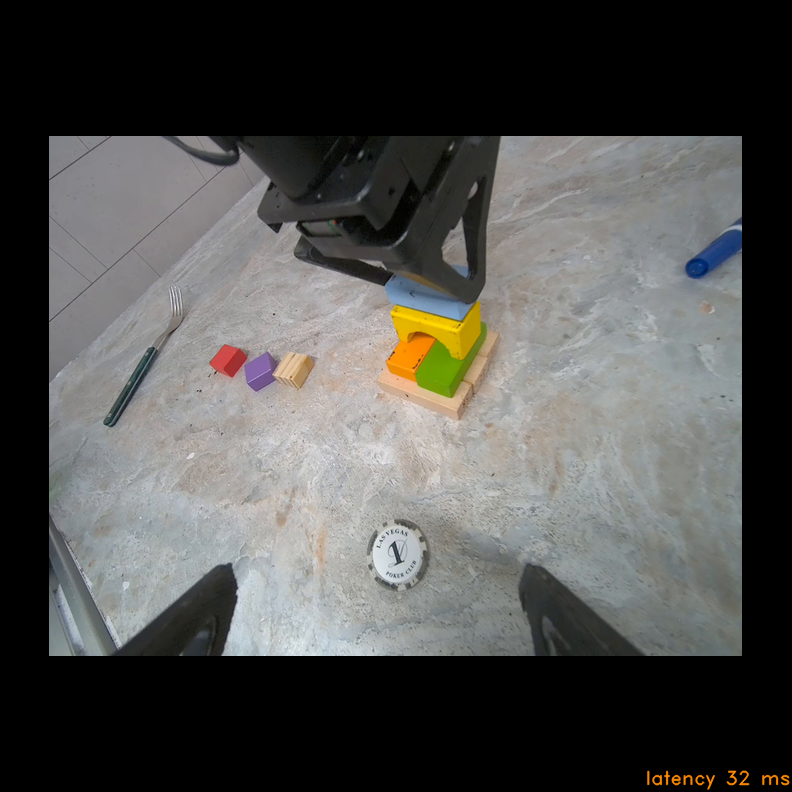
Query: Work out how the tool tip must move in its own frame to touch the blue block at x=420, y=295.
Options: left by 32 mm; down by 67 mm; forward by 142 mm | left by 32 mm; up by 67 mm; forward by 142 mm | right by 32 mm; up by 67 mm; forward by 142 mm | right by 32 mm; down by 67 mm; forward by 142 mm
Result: right by 32 mm; up by 67 mm; forward by 142 mm
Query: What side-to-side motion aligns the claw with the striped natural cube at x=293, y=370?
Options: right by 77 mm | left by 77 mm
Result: left by 77 mm
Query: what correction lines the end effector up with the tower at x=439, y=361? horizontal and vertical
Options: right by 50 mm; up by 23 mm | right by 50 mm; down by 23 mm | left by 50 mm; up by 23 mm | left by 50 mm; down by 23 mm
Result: right by 50 mm; up by 23 mm
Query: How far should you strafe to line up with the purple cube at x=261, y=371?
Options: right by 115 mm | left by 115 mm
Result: left by 115 mm
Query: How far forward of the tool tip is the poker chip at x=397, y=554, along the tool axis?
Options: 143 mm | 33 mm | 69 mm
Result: 69 mm
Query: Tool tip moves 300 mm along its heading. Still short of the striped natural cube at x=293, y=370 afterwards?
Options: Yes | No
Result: No
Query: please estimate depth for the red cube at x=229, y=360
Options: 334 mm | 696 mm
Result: 334 mm
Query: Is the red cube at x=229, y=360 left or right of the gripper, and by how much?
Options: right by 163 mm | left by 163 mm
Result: left by 163 mm
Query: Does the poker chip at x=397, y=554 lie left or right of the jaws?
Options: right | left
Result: right
